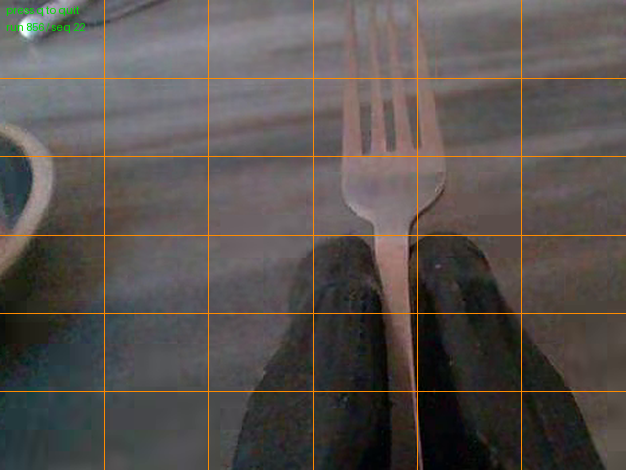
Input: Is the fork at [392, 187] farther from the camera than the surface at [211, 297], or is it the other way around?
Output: the surface at [211, 297]
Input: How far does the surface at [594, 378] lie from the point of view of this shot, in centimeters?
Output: about 11.3 cm
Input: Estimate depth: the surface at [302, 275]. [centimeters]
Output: about 8.6 cm
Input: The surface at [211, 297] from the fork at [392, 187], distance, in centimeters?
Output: about 6.0 cm
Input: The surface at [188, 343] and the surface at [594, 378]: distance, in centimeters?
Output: about 9.5 cm
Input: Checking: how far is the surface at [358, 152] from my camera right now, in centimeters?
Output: about 13.0 cm
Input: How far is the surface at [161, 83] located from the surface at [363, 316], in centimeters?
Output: about 21.4 cm
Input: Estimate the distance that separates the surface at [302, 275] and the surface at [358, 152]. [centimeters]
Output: about 5.3 cm
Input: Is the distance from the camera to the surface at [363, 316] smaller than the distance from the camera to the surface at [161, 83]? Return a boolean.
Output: true
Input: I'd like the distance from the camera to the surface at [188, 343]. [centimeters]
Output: about 13.7 cm
